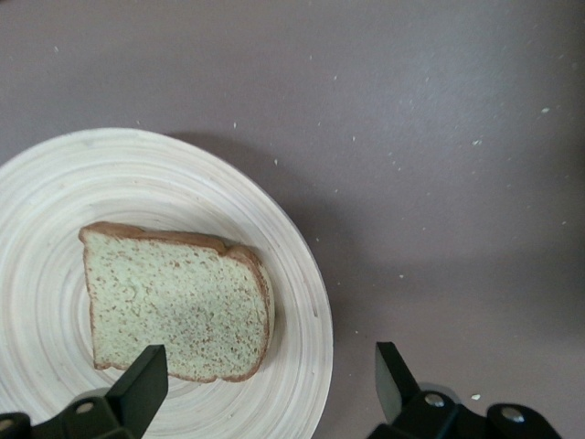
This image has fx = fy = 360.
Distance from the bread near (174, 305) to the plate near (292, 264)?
Looks like 9.4 centimeters.
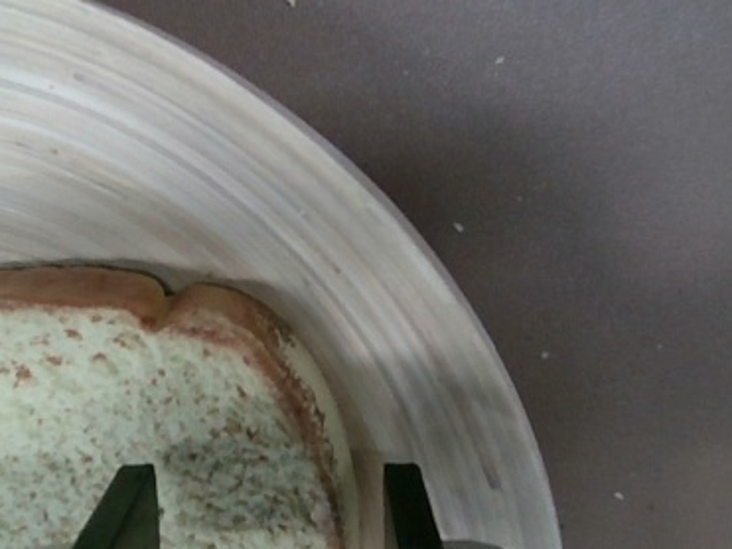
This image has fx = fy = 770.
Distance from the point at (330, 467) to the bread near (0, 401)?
Looks like 7.5 centimeters.
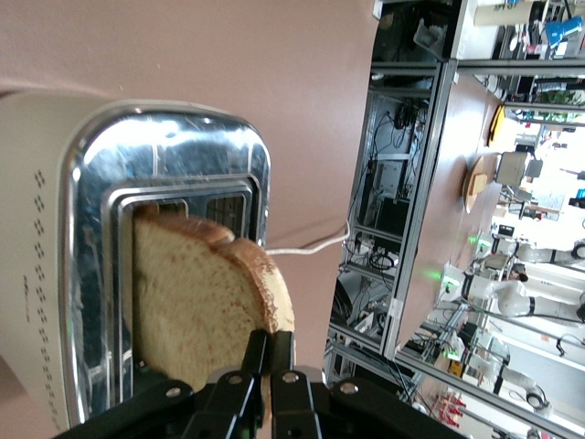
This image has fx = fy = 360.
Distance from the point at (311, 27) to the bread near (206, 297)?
Looks like 51.6 centimeters.
